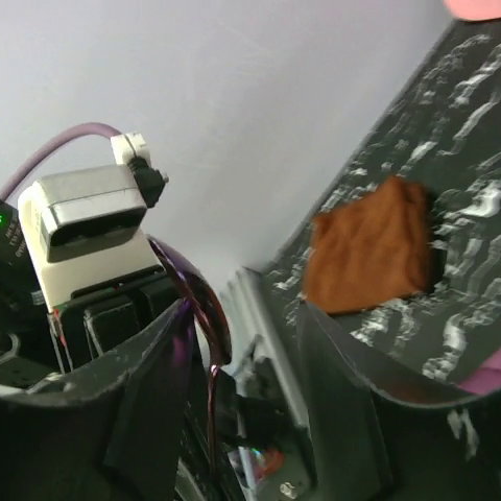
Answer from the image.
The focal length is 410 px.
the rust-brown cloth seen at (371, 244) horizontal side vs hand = right
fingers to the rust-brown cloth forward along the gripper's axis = 0.243 meters
